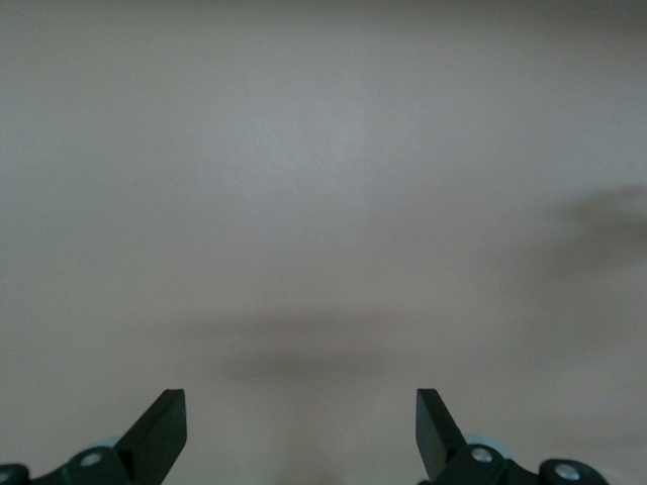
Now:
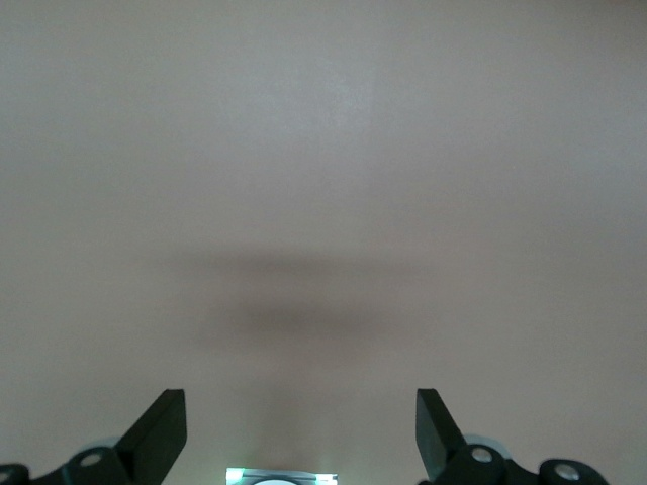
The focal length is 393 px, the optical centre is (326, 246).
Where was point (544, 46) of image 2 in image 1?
[504, 70]
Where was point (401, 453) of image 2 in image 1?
hidden
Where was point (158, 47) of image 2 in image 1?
[174, 109]
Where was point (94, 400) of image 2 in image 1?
hidden
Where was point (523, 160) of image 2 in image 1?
[503, 167]
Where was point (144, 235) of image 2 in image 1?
[172, 274]
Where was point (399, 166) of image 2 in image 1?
[394, 185]
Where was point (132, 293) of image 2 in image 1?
[165, 329]
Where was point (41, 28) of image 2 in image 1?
[77, 106]
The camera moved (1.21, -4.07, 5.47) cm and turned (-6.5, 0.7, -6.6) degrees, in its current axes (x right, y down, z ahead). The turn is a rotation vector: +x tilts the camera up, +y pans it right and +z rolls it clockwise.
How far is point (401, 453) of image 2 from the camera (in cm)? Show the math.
Same point in image 1: hidden, so can't triangulate
Depth ≈ 67.3 cm
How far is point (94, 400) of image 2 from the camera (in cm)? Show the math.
Same point in image 1: hidden, so can't triangulate
Depth ≈ 63.1 cm
